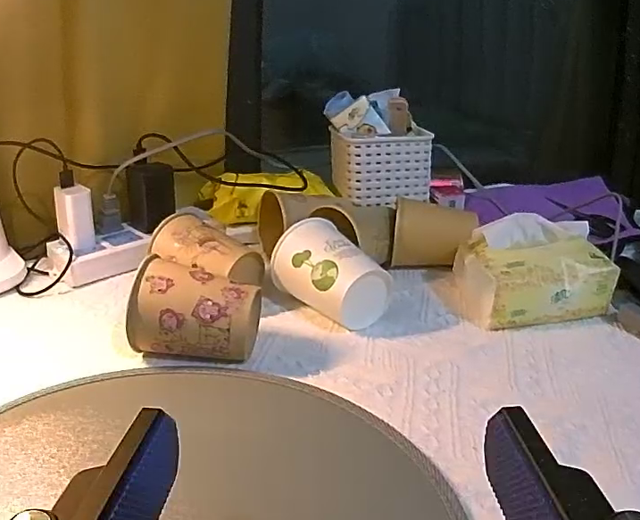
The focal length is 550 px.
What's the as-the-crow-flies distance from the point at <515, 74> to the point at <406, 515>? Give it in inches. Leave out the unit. 36.5
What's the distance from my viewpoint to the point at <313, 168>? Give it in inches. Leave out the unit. 28.4
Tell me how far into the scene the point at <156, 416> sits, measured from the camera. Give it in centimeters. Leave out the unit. 11.0
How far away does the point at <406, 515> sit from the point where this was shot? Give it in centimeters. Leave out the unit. 25.2
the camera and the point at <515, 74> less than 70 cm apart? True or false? False.
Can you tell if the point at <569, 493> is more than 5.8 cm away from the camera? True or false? True.
